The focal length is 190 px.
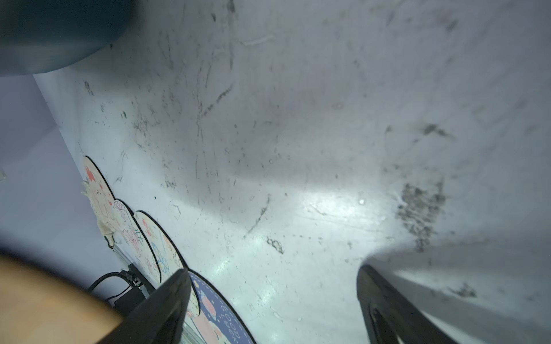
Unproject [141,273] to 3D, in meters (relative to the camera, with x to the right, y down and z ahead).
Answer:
(-0.342, 0.256, 0.505)

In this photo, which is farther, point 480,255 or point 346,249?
point 346,249

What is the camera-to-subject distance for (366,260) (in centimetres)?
9.2

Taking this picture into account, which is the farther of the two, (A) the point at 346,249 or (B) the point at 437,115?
(A) the point at 346,249

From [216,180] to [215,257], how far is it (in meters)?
0.089

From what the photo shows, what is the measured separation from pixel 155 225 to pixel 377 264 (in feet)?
0.920

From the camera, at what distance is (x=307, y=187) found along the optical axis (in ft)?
0.324

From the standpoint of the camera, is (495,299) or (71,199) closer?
(495,299)

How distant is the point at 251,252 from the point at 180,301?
0.222ft

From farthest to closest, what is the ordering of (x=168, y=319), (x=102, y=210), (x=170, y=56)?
1. (x=102, y=210)
2. (x=170, y=56)
3. (x=168, y=319)

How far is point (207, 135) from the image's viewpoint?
0.133 metres

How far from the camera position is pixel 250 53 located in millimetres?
92

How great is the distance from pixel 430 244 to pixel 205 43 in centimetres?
13.8

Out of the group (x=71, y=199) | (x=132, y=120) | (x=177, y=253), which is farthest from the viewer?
(x=71, y=199)

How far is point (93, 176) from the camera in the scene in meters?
0.422

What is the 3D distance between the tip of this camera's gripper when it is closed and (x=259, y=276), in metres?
0.067

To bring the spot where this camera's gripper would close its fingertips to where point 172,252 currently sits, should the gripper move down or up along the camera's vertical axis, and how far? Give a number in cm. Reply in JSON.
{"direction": "down", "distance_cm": 5.5}

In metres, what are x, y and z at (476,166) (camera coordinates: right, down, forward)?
(0.062, -0.001, 0.059)

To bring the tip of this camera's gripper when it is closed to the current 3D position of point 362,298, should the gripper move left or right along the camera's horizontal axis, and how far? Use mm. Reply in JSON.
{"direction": "right", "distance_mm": 43}

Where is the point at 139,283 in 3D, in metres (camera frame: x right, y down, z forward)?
(-0.330, 0.265, 0.479)

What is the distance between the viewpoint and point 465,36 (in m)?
0.052

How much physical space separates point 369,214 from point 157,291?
9.3cm

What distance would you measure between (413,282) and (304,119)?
0.081 metres

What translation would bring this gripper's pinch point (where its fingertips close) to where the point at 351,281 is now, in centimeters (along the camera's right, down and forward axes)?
(4.1, 0.5, 0.7)

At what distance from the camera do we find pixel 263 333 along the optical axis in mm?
185

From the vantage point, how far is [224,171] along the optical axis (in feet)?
0.445

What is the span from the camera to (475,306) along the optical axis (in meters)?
0.071
